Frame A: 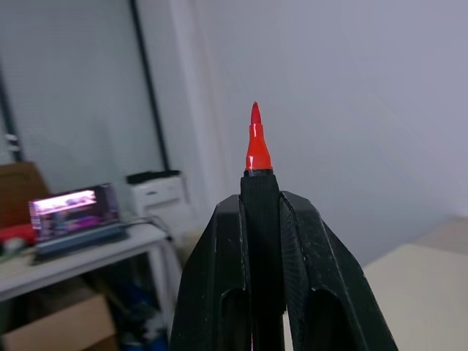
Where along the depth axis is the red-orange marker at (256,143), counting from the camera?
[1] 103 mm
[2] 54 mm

1

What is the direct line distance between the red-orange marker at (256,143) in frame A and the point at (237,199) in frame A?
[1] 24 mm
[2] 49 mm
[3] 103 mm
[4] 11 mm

1

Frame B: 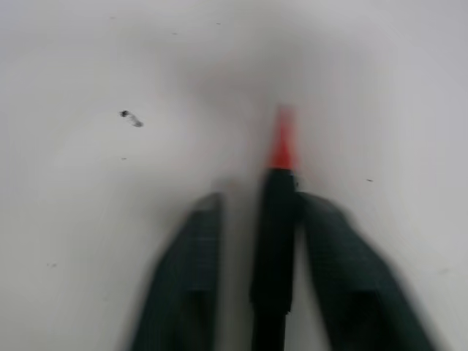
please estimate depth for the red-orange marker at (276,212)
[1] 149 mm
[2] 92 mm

2

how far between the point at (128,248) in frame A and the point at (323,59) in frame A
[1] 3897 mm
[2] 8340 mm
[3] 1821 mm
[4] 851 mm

4

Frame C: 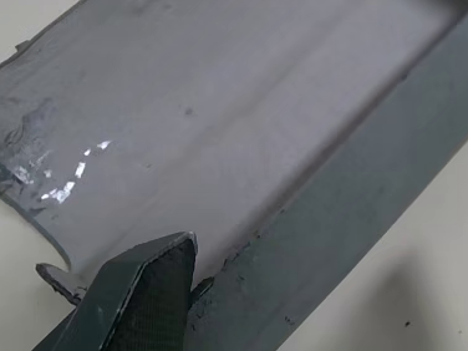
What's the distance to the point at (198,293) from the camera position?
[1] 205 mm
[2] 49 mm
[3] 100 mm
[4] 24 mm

3

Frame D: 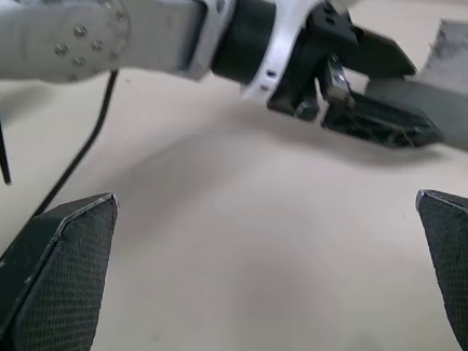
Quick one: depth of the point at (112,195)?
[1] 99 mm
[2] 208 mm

1

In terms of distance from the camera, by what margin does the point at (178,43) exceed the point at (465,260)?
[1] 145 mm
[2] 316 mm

1

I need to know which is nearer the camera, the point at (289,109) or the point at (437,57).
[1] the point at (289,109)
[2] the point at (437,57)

1

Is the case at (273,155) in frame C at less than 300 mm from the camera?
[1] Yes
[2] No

1

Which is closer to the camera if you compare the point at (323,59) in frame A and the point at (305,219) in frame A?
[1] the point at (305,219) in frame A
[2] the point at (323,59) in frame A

1

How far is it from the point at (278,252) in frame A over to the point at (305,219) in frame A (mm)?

15 mm

